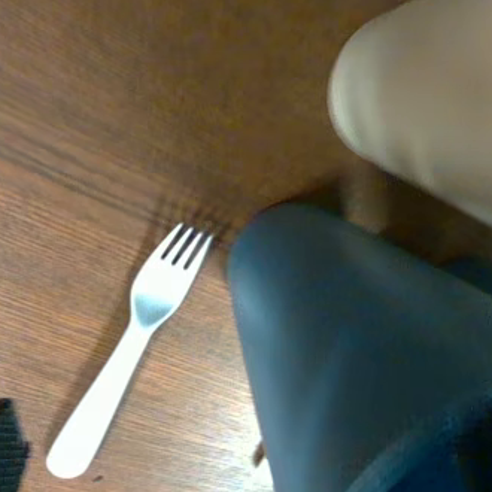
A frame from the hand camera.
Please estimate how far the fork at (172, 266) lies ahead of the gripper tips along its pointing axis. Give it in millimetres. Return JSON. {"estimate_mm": 140}
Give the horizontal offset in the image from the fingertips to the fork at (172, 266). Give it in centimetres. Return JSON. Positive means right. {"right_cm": -3.5}
